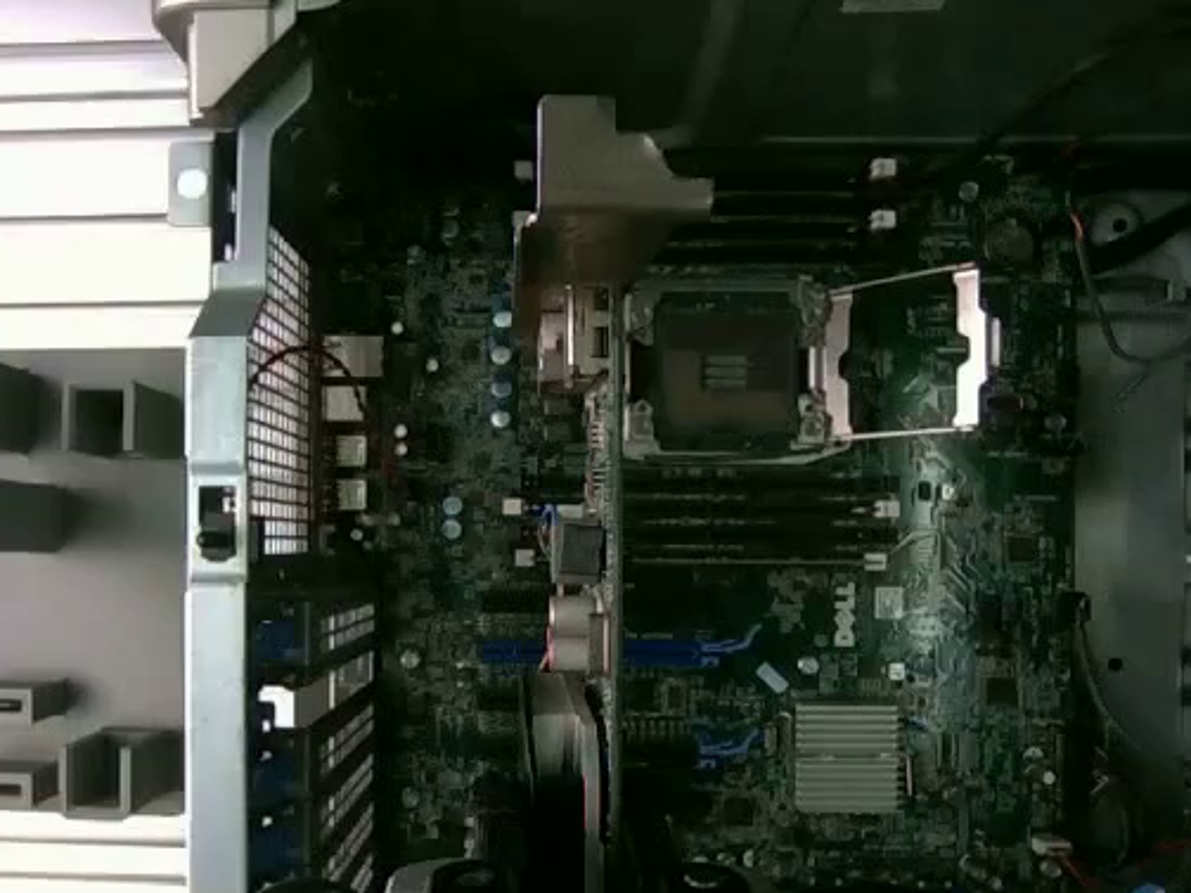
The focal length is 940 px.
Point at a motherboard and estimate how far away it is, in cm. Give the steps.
Pixel: (839, 690)
Edge pixels: (332, 526), (1071, 534)
Apparent size = sqrt((1071 - 332)**2 + (534 - 526)**2) = 739 px
True size ~ 29.7 cm
Depth = focal length * true size / apparent size = 940 * 29.7 / 739 = 37.8 cm
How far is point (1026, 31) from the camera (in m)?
0.29
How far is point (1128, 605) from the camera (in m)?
0.39
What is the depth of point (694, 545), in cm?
38.0
